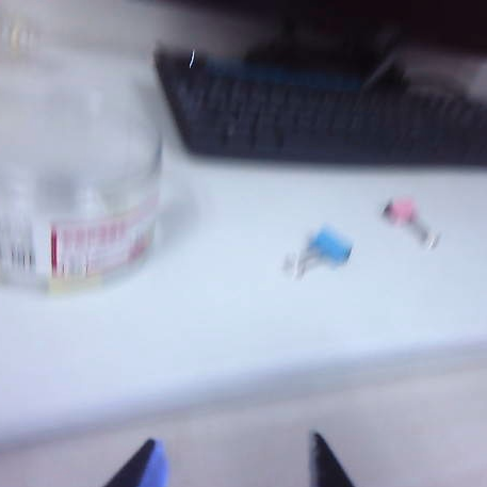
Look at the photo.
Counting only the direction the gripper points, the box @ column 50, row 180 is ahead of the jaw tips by 12.6 cm.
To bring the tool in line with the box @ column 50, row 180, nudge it left.
